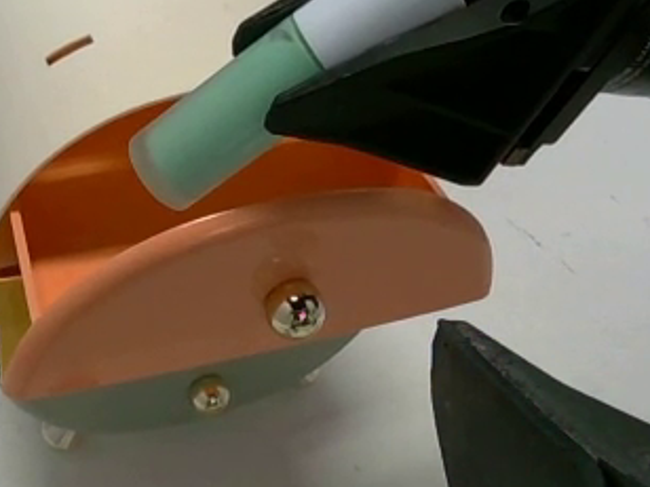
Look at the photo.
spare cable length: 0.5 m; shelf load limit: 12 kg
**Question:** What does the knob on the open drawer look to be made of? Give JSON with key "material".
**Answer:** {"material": "shiny metal, or plastic with a metallic finish"}

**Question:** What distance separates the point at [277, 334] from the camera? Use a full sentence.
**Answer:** The point at [277, 334] is at a depth of 0.33 m.

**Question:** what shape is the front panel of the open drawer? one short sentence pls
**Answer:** It's roughly a half circle, with a curved top and a straight bottom edge.

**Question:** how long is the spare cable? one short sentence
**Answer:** The spare cable is 0.5 m long.

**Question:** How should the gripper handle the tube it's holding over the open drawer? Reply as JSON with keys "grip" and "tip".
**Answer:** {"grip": "firm but gentle", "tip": "lower it into the open drawer before releasing, so it doesn't drop or hit the rim"}

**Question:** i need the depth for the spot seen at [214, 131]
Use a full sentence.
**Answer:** The camera sees the spot seen at [214, 131] at a depth of 0.26 m.

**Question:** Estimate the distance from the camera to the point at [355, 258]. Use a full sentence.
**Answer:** The point at [355, 258] appears at a camera distance of 0.32 m.

